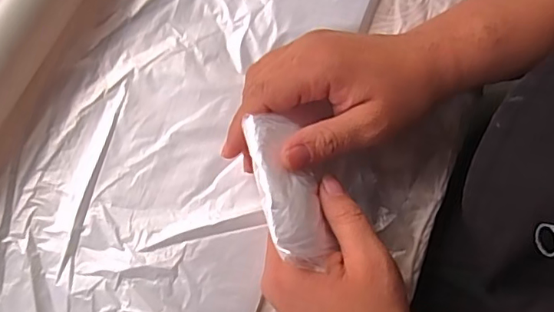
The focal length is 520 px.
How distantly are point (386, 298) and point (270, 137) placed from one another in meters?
0.10

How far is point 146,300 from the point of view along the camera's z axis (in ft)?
0.97

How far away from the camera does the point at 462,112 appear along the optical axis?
33.2 cm

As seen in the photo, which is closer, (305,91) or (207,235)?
(305,91)

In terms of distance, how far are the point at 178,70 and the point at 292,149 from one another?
107 millimetres

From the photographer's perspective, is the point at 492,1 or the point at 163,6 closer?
the point at 492,1

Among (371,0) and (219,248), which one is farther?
(371,0)

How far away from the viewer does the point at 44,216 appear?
0.999 feet

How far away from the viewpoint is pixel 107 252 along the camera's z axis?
30.0 cm

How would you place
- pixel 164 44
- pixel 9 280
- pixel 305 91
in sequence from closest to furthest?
pixel 305 91 < pixel 9 280 < pixel 164 44

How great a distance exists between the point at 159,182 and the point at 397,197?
145 mm

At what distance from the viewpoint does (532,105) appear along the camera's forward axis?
0.570 ft

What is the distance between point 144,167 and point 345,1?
0.542 feet

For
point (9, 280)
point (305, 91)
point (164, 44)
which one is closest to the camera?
point (305, 91)

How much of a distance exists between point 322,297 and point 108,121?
17.1 cm

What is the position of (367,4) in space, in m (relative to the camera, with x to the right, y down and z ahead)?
(0.058, -0.098, 0.333)

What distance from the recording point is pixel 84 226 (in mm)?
304

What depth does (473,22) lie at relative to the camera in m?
0.29

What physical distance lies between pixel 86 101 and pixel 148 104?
3.8cm

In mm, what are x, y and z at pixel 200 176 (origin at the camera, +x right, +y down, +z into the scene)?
(-46, 12, 312)

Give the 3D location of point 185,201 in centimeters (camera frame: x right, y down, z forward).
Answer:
(-5.5, 2.7, 30.9)

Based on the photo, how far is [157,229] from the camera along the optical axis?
0.30 metres

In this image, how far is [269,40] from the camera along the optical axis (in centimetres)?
32.8
